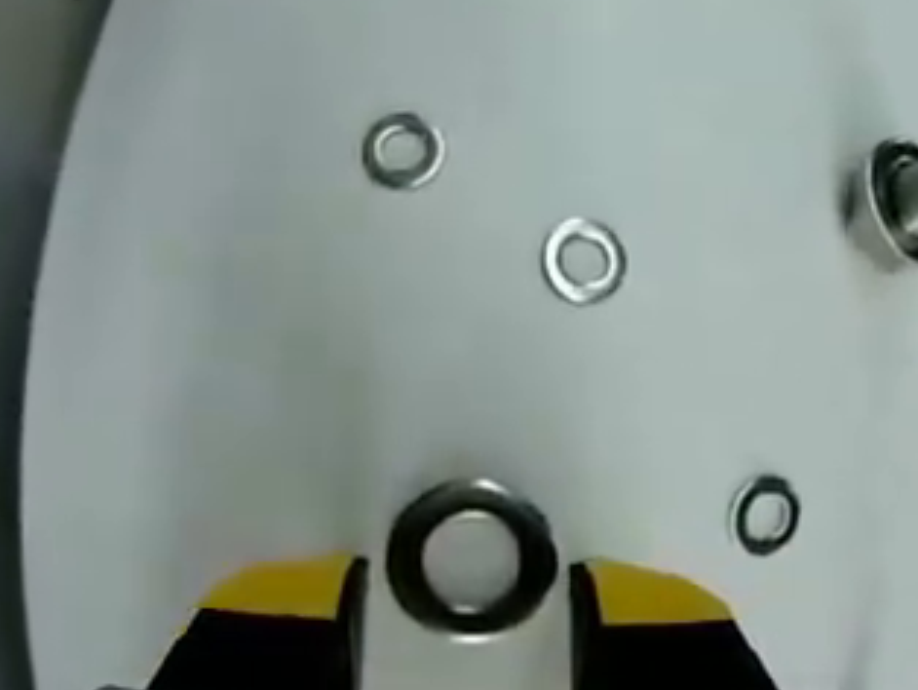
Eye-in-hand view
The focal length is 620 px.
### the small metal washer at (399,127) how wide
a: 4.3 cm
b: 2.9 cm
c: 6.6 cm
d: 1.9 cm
d: 1.9 cm

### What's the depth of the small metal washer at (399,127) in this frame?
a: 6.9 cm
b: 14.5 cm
b: 14.5 cm

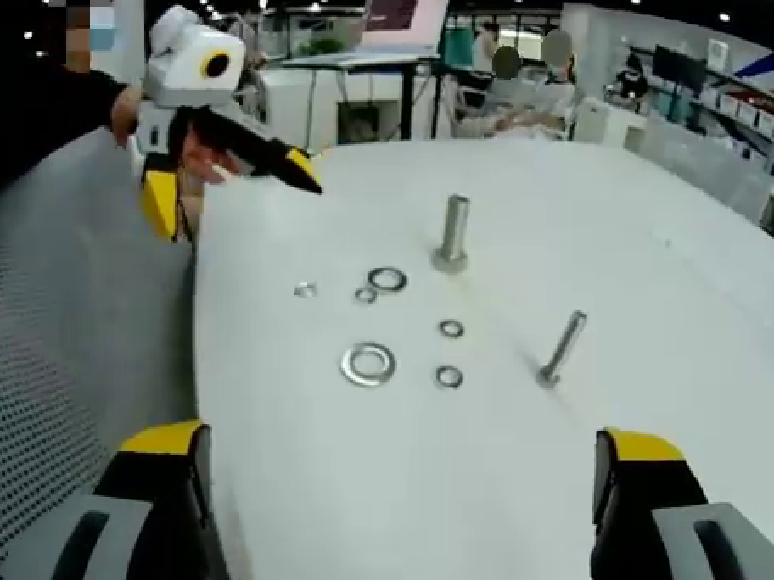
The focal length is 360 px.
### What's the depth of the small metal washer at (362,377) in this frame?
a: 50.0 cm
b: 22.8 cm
b: 22.8 cm

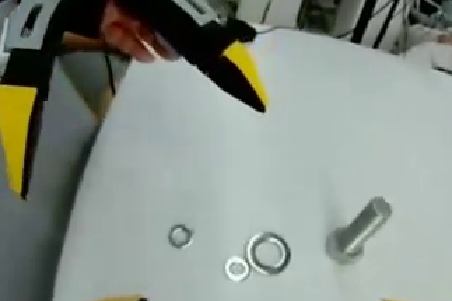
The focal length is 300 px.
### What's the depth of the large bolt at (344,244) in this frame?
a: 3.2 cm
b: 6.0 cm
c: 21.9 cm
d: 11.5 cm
c: 21.9 cm

